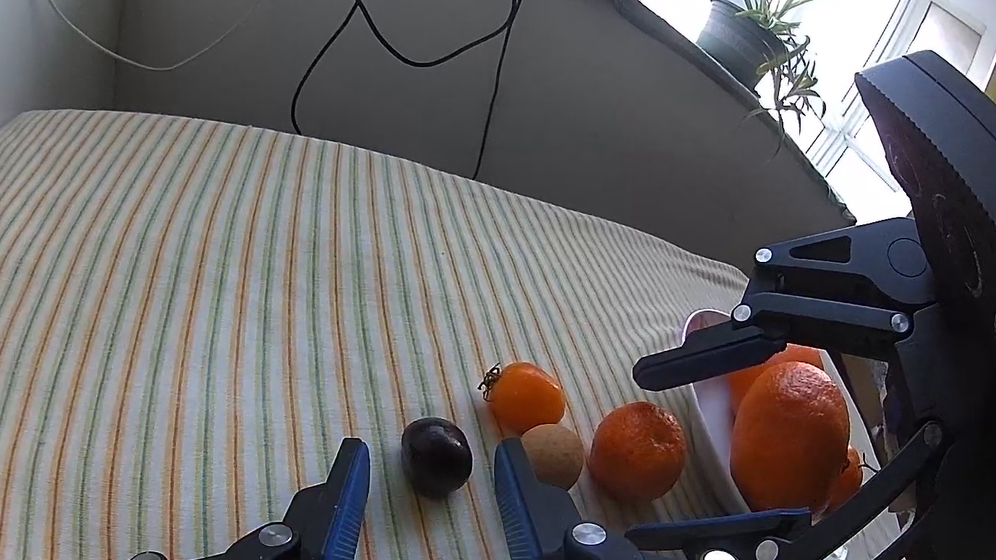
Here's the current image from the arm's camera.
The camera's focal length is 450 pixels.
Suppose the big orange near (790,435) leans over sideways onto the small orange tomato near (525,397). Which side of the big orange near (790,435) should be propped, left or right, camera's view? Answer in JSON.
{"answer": "left"}
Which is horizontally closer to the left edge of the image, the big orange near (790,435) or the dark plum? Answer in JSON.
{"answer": "the dark plum"}
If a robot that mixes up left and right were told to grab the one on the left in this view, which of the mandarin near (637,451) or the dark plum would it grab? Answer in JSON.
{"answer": "the mandarin"}
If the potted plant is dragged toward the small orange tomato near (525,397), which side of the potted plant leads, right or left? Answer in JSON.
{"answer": "left"}
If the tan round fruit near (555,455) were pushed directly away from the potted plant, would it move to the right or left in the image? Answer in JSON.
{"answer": "left"}
